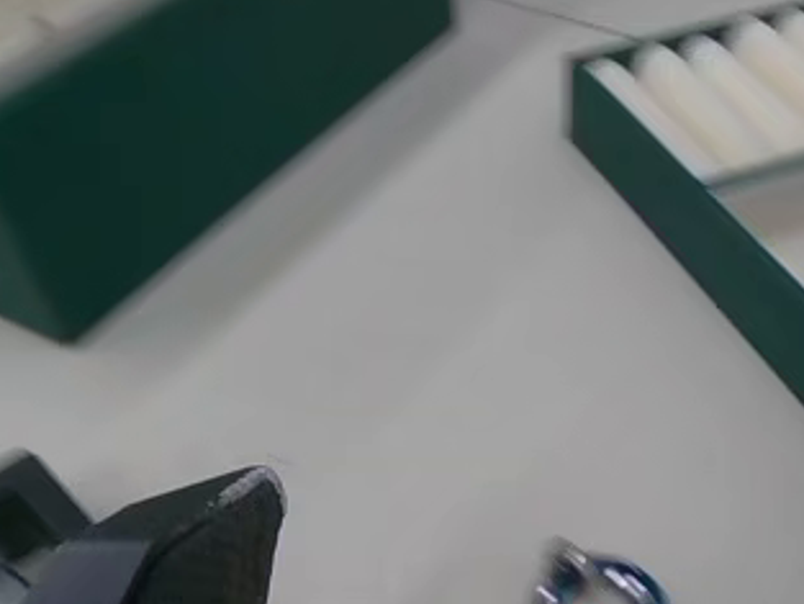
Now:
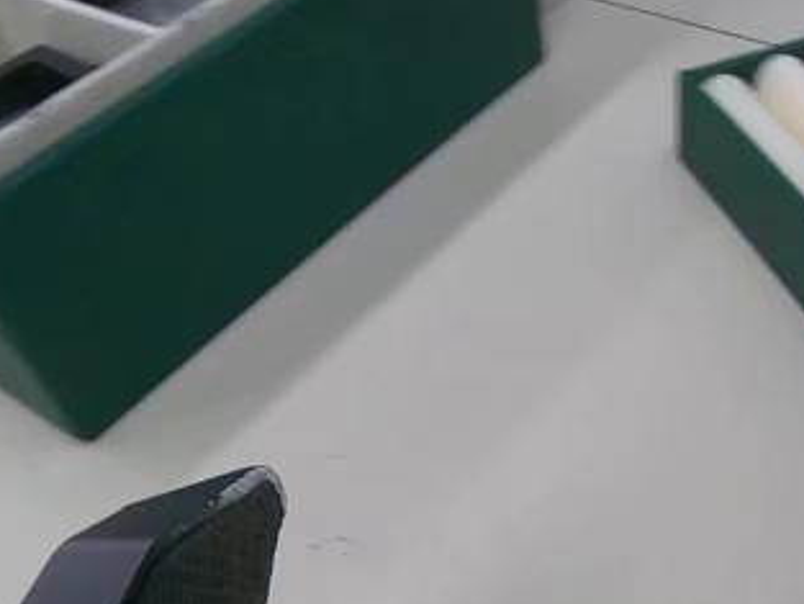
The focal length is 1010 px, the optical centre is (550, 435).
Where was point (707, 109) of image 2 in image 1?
[592, 87]
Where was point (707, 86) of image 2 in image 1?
[591, 67]
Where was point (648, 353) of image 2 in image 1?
[542, 297]
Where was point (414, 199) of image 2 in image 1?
[321, 163]
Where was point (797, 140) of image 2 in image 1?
[671, 116]
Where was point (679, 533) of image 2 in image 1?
[575, 444]
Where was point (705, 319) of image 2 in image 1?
[592, 270]
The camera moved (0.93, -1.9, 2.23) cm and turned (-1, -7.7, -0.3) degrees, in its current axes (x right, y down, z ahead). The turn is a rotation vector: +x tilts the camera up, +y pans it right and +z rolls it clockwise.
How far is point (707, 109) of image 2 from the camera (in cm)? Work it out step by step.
In image 1: (592, 87)
Lens distortion: small
With the camera's turn undone = (592, 87) rotated by (1, 7.7, 0.3) degrees = (732, 62)
Shift in y = 62 - 109 = -47 px
Pixels from centre = 62 - 435 = -373 px
Depth = (focal length · move down - pixels from centre · move ahead) / shift = (1010 · (-1.9) - (-373) · 2.23) / (-47) = (-1919 - (-831.79)) / (-47) = -1087.21 / (-47) = 23.1 cm
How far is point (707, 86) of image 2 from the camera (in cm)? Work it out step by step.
In image 1: (591, 67)
Lens distortion: small
With the camera's turn undone = (591, 67) rotated by (1, 7.7, 0.3) degrees = (731, 42)
Shift in y = 42 - 86 = -44 px
Pixels from centre = 42 - 435 = -393 px
Depth = (focal length · move down - pixels from centre · move ahead) / shift = (1010 · (-1.9) - (-393) · 2.23) / (-44) = (-1919 - (-876.39)) / (-44) = -1042.61 / (-44) = 23.7 cm
